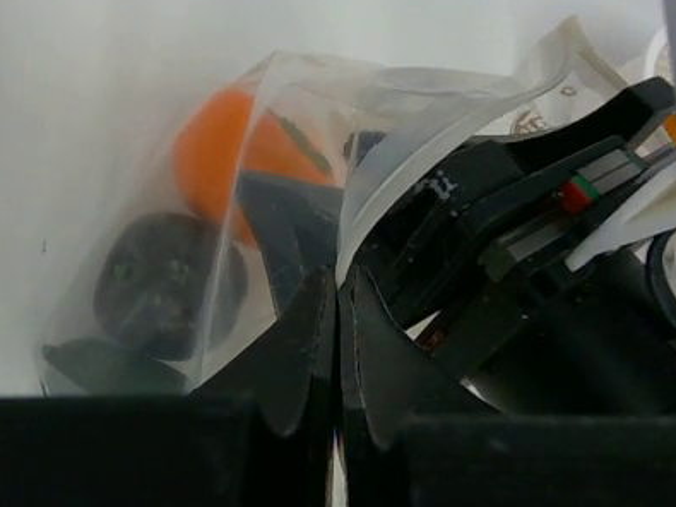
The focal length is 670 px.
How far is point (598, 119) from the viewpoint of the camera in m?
0.181

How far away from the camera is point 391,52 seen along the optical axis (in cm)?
42.8

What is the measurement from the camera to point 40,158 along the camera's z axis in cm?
30.6

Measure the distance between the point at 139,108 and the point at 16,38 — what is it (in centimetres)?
6.5

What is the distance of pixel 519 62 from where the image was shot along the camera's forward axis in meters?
0.496

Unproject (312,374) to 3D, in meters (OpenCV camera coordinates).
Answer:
(-0.003, 0.015, 0.088)

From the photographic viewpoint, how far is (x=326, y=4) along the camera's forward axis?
0.404m

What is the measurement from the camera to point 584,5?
21.75 inches

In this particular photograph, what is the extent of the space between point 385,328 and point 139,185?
0.253 meters

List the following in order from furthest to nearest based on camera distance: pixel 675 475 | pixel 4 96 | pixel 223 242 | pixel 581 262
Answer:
pixel 223 242, pixel 4 96, pixel 581 262, pixel 675 475

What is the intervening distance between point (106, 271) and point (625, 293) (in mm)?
238

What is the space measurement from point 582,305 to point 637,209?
0.030 m

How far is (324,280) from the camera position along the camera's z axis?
13.3cm

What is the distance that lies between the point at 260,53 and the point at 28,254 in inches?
6.56

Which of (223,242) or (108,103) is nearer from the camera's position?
(108,103)

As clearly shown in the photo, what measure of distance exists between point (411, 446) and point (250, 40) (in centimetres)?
36.6

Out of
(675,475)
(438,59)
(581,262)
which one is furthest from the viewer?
(438,59)

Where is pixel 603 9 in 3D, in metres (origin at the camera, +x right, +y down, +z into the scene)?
(0.232, -0.213, 0.566)

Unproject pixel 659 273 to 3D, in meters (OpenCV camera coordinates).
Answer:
(0.077, 0.005, 0.162)

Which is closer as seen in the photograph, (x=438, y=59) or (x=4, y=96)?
(x=4, y=96)

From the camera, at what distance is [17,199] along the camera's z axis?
29.9cm

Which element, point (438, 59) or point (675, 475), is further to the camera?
point (438, 59)

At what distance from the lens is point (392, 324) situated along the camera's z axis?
0.109 meters
